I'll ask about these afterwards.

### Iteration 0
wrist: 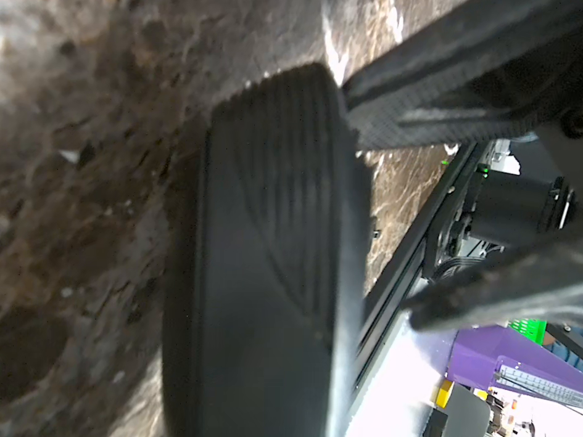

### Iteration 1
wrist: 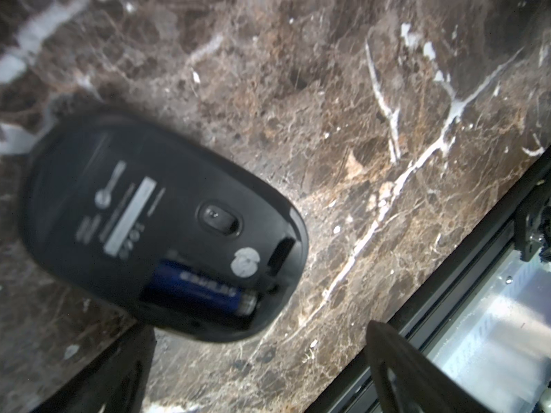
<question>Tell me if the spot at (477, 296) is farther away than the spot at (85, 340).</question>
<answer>Yes.</answer>
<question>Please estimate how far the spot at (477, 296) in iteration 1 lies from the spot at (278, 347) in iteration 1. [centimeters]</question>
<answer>24.9</answer>
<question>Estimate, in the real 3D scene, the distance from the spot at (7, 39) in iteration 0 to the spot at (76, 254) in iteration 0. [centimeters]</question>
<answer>3.6</answer>
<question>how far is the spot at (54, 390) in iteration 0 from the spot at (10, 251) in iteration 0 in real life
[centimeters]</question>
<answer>3.0</answer>
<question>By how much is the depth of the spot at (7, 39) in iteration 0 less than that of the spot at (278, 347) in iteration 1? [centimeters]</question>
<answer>8.4</answer>
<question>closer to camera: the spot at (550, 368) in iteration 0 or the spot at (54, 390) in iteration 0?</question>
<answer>spot at (54, 390) in iteration 0</answer>
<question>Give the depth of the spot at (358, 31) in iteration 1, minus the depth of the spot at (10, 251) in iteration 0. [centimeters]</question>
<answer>5.9</answer>
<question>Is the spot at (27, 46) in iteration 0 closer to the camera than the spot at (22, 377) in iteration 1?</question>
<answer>Yes.</answer>
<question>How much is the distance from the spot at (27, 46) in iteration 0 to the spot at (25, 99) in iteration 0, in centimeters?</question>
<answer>0.7</answer>
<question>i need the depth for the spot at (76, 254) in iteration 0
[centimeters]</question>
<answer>7.4</answer>
